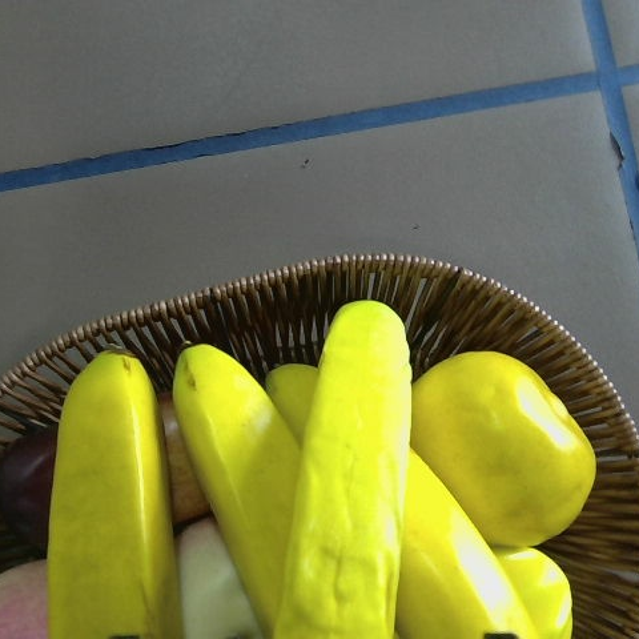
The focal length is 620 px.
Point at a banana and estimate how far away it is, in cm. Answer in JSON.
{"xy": [109, 555], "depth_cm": 20.2}
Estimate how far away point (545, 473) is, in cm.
22.0
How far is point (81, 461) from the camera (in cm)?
21.5
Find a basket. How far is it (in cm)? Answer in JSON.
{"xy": [269, 318], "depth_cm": 28.0}
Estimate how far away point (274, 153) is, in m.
0.318
